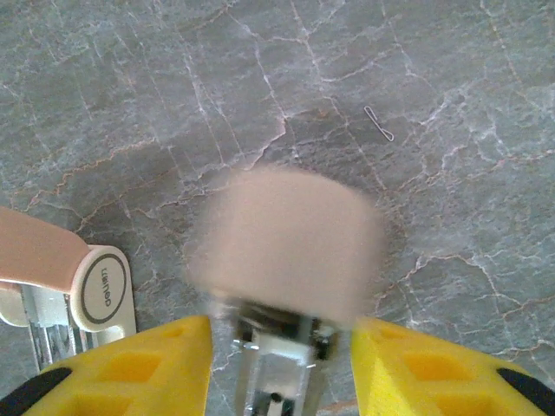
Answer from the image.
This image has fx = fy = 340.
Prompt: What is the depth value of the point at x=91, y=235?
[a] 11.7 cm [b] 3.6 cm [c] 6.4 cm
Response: a

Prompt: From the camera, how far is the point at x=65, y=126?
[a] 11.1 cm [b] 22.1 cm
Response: a

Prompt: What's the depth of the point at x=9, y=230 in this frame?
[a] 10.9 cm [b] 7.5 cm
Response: b

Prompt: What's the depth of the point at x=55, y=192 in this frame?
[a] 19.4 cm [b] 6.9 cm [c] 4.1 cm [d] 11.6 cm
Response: d

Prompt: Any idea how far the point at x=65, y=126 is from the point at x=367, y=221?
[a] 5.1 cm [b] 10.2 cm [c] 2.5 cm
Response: b

